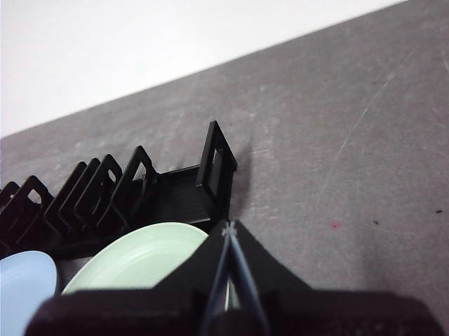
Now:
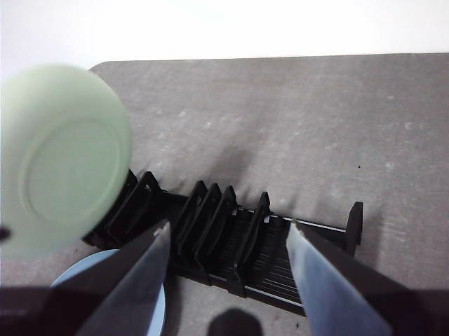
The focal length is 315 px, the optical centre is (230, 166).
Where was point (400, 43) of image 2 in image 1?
[248, 44]
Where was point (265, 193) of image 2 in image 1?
[139, 145]
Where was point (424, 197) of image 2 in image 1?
[280, 123]
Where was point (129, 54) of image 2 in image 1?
[27, 121]
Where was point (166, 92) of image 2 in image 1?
[63, 135]
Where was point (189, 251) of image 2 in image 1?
[71, 214]
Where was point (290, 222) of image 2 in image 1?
[175, 174]
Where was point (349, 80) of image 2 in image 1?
[216, 78]
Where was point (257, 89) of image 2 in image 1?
[144, 107]
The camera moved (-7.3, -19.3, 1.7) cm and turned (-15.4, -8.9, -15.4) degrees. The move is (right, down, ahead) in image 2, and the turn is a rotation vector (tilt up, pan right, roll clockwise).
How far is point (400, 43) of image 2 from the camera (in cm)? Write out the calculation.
Same point in image 1: (248, 44)
Lens distortion: small
With the camera's turn undone = (248, 44) rotated by (15.4, 8.9, 15.4) degrees = (356, -54)
Parallax in y = -54 - 43 = -97 px
Pixels from centre = -54 - 166 = -220 px
Depth = (focal length * move down - pixels from centre * move ahead) / parallax = (315 * (-19.3) - (-220) * 1.7) / (-97) = (-6079.5 - (-374)) / (-97) = -5705.5 / (-97) = 58.8 cm
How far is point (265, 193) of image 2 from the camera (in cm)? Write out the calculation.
Same point in image 1: (139, 145)
Lens distortion: small
With the camera's turn undone = (139, 145) rotated by (15.4, 8.9, 15.4) degrees = (206, 41)
Parallax in y = 41 - 193 = -152 px
Pixels from centre = 41 - 166 = -125 px
Depth = (focal length * move down - pixels from centre * move ahead) / parallax = (315 * (-19.3) - (-125) * 1.7) / (-152) = (-6079.5 - (-212.5)) / (-152) = -5867 / (-152) = 38.6 cm
